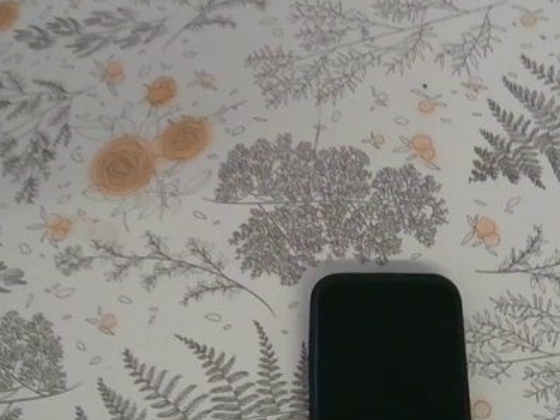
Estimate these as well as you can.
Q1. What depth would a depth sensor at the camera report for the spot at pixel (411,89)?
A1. Maybe 367 millimeters.

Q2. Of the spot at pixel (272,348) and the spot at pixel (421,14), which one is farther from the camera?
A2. The spot at pixel (421,14) is further.

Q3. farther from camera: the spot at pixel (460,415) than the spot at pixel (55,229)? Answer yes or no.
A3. No

